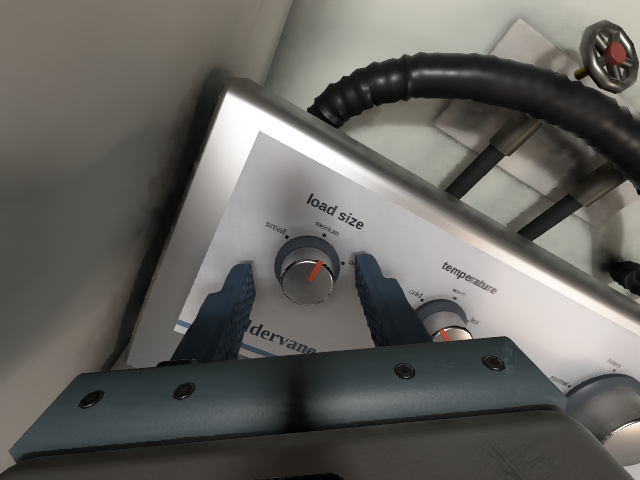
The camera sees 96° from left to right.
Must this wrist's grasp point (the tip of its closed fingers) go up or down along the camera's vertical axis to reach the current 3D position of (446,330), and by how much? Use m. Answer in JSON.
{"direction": "down", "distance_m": 0.033}

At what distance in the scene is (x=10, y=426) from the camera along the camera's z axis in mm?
117

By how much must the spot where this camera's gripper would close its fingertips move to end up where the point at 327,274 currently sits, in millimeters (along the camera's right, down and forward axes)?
(13, -2, -13)

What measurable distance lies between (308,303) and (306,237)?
0.036 metres

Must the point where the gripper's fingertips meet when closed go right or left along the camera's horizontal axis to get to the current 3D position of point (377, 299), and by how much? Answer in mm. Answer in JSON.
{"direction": "right", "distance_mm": 32}

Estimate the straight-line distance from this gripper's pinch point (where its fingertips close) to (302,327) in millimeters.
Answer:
45

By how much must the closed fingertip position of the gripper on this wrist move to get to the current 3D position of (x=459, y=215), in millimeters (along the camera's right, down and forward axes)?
(89, -34, 5)

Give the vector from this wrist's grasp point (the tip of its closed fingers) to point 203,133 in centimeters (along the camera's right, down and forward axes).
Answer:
(-6.4, -8.6, 1.9)

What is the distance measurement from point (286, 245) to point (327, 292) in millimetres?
34

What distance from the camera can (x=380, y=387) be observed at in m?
0.063

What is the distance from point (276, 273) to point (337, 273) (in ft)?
0.115

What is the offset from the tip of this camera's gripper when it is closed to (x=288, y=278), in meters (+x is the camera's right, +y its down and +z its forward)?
(-0.008, 0.001, -0.013)

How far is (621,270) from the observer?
363 mm

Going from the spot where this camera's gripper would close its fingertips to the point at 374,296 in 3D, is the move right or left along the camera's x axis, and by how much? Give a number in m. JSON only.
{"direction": "right", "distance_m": 0.031}

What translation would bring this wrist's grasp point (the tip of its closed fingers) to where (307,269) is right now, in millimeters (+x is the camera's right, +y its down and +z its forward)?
(2, -4, -15)

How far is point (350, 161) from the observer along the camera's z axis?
152mm

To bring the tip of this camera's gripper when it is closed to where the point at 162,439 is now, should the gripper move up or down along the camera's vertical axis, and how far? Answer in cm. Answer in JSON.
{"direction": "down", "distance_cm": 1.9}

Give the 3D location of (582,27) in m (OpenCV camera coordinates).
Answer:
(0.213, -0.172, 0.234)

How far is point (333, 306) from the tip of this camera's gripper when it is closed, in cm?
3.5

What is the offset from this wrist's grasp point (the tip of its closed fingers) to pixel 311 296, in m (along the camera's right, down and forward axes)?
(0.004, 0.011, -0.009)
